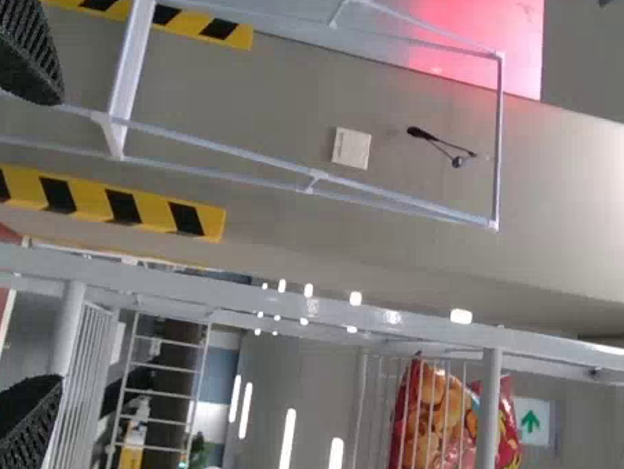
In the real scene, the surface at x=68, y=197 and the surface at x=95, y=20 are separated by 0.6 m, point to point.
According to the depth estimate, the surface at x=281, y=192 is 1.7 m from the camera.
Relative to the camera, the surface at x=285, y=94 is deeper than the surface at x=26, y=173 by 0.2 m.
